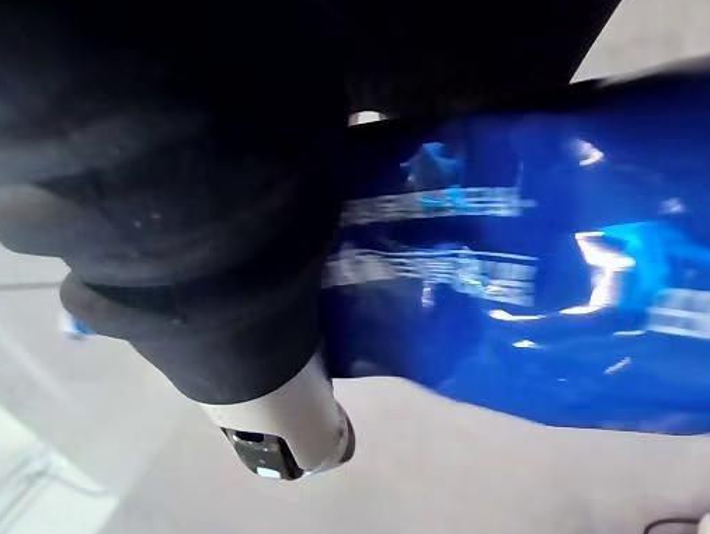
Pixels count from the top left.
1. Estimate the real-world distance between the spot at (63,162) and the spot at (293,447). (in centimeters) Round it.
It's about 7 cm.
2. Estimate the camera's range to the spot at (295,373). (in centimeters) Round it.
Maybe 8 cm.
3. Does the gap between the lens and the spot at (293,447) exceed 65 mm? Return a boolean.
true
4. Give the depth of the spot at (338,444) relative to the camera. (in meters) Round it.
It's roughly 0.11 m from the lens.
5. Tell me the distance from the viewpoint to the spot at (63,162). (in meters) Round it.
About 0.04 m from the camera.
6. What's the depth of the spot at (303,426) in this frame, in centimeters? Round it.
Looks like 9 cm.
